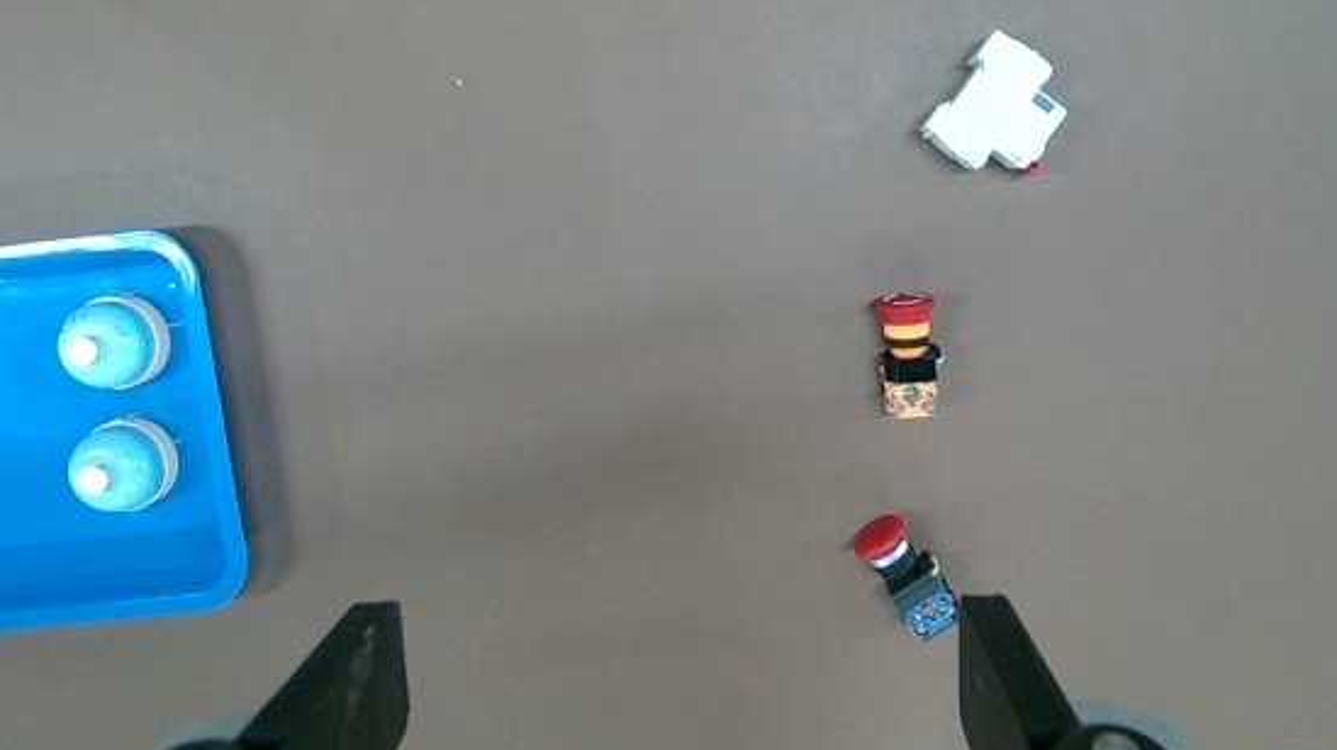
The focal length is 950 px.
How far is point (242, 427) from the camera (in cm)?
65.8
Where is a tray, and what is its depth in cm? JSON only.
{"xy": [42, 558], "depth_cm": 67.3}
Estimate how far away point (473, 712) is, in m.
0.672
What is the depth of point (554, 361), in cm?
64.2
